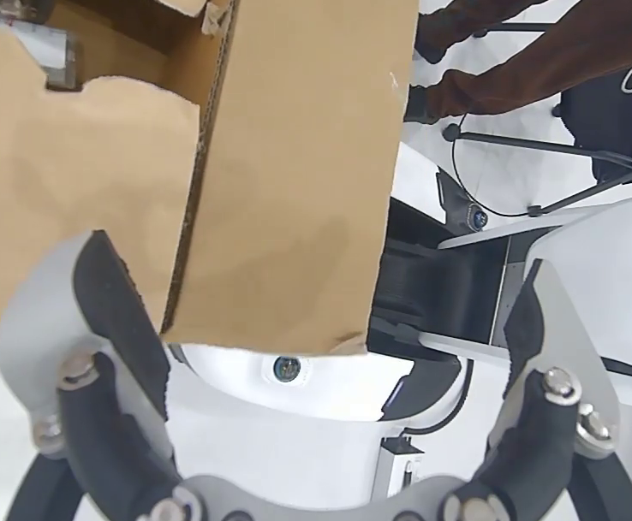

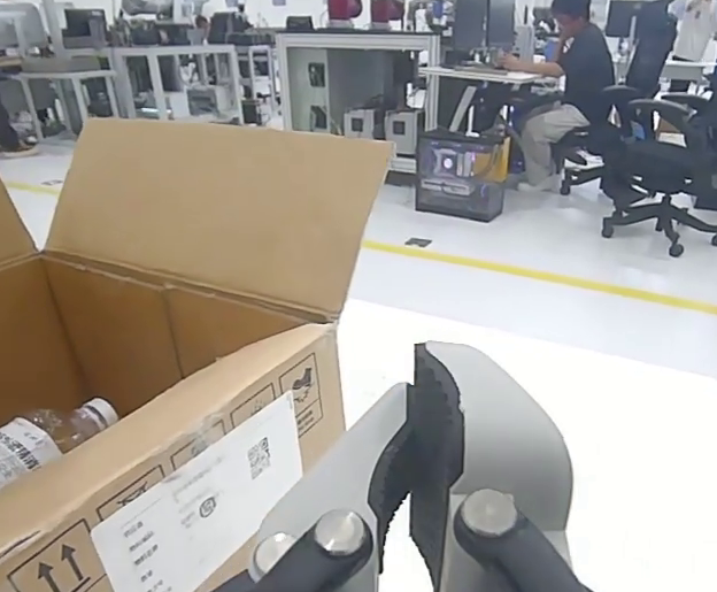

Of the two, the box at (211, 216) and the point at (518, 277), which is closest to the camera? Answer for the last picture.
the box at (211, 216)
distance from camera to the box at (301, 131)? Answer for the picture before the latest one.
231 mm
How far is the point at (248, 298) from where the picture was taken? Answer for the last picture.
384 mm
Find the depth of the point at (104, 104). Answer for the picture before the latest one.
174 mm
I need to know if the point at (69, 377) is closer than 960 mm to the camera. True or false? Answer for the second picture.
true
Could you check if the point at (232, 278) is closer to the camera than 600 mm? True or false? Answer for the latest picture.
true
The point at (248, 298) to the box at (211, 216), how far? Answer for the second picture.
61 mm
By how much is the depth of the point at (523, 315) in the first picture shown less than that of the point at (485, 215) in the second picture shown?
2980 mm
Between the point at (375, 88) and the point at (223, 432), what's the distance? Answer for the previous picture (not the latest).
1001 mm
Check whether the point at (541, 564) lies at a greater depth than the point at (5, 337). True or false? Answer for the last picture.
false
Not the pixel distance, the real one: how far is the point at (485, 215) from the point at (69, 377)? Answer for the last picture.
2794 mm
